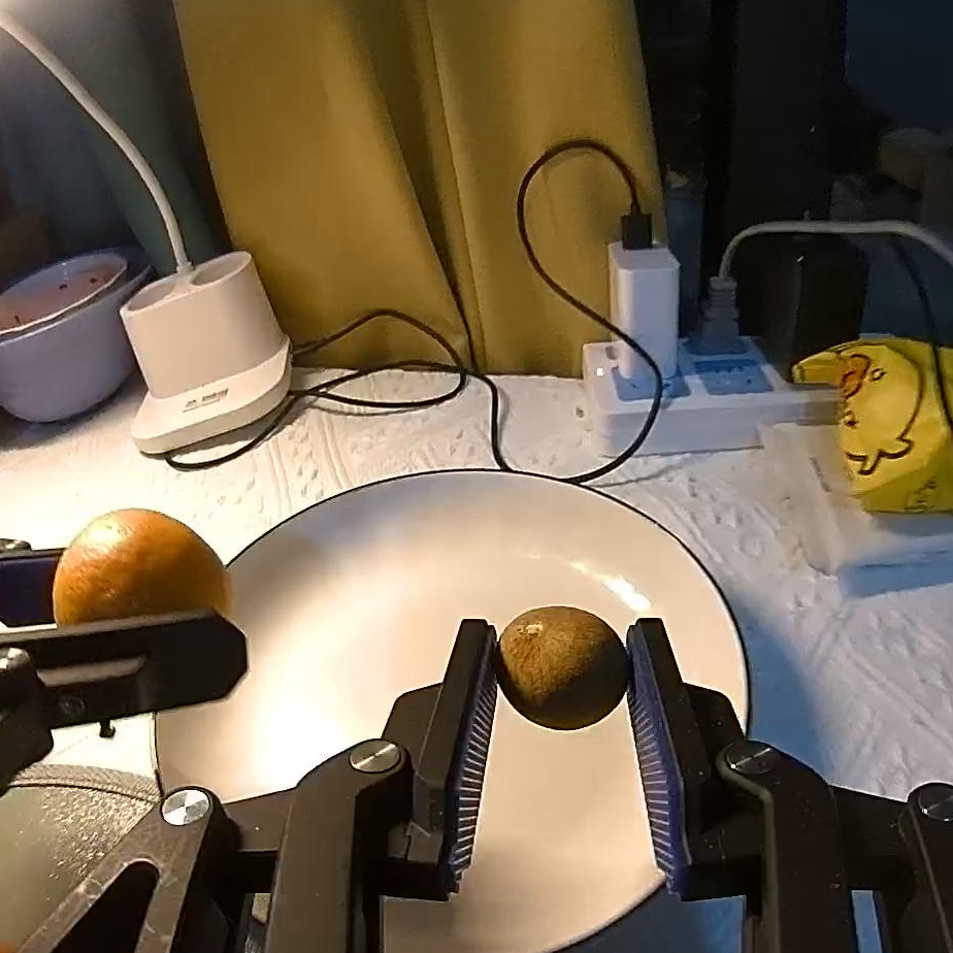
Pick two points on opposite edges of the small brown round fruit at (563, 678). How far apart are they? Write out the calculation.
Real size ≈ 2.3 cm
Edges: (563, 606), (563, 729)
Size in pixels = 729 - 606 = 123 px
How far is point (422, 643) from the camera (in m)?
0.206
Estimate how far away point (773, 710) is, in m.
0.184
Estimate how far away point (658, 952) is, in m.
0.126
